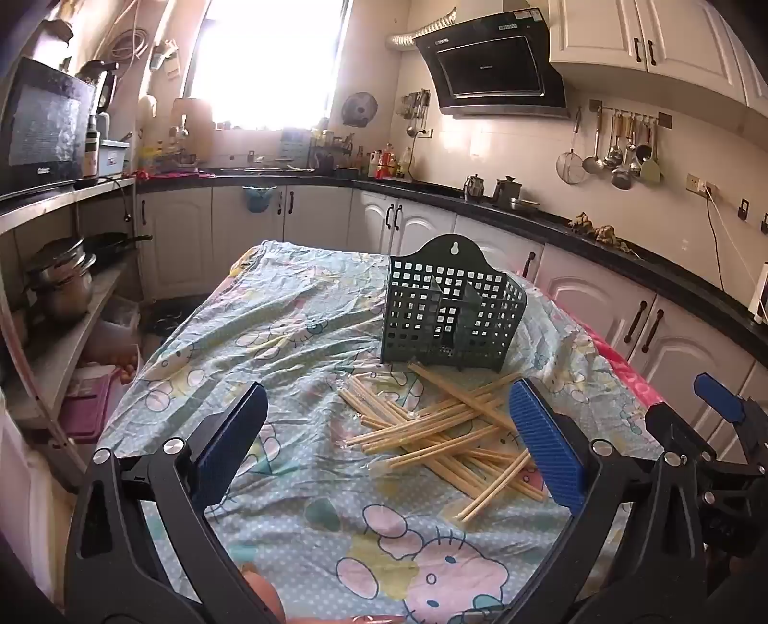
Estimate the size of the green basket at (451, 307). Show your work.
Real size ≈ 17.8 cm
Edges: (449, 366), (461, 235)
Apparent size = √((461 − 449)² + (366 − 235)²) = 132 px
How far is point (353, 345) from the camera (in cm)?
40.2
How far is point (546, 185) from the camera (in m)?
1.236
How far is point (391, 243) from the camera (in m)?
1.469
